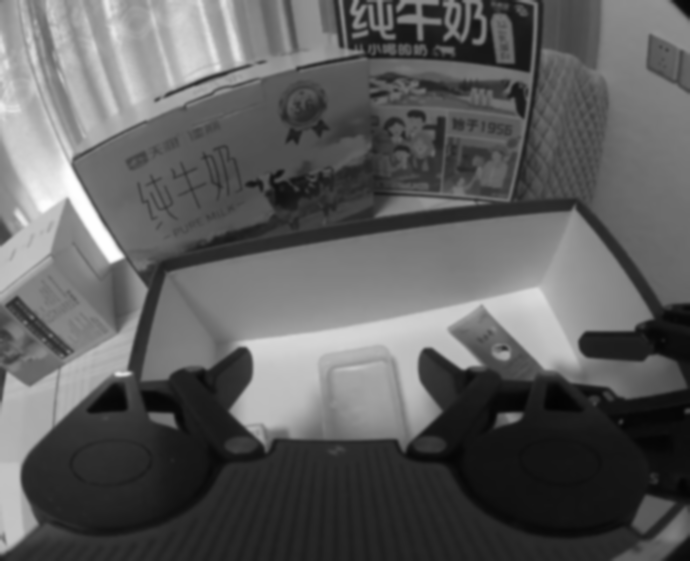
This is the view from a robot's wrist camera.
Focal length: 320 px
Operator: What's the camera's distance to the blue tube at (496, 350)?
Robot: 0.247 m
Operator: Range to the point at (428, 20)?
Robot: 0.240 m
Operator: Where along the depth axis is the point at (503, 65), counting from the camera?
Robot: 0.255 m
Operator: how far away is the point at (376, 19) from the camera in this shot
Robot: 0.251 m
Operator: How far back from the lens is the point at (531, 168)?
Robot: 0.470 m
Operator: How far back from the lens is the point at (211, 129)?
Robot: 0.225 m
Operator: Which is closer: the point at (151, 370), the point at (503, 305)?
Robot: the point at (151, 370)
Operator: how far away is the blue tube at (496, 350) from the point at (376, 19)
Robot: 0.340 m
